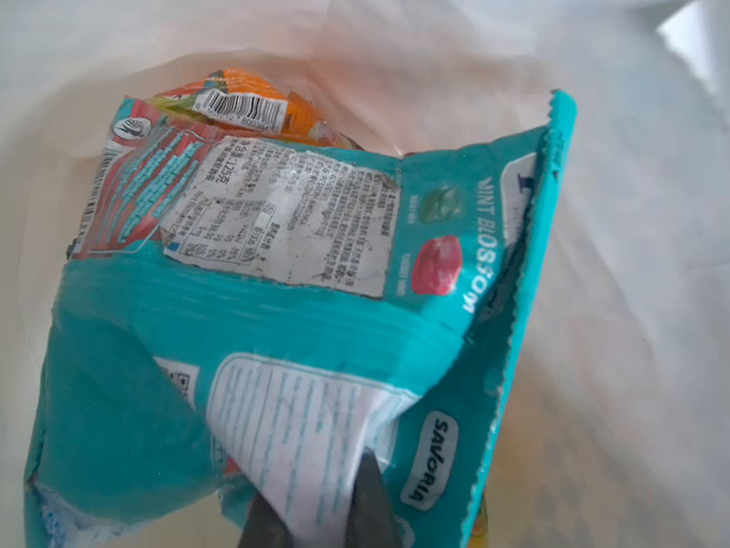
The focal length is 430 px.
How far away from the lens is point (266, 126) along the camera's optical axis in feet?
0.451

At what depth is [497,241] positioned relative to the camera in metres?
0.098

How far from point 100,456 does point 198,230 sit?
0.176 ft

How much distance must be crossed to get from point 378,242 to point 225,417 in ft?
0.163

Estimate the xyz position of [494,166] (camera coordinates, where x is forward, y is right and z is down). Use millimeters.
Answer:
(105, 30, -24)

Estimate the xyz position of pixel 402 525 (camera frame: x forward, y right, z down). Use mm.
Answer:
(95, 7, 47)

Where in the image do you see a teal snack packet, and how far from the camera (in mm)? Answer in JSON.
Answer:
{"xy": [269, 281], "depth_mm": 96}

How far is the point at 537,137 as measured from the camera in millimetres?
100

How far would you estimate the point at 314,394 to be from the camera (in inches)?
3.28

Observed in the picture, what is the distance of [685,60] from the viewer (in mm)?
99

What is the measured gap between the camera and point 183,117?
0.434ft

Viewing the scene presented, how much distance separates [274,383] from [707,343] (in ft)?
0.417

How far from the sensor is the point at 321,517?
0.253 feet

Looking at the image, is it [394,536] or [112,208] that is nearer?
[394,536]

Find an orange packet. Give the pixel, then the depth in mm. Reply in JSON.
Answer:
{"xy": [243, 90], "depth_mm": 137}

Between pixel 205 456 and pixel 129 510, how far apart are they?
2.7 cm

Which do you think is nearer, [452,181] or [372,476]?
[372,476]

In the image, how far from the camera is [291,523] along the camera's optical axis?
3.00 inches

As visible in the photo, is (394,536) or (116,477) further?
(116,477)
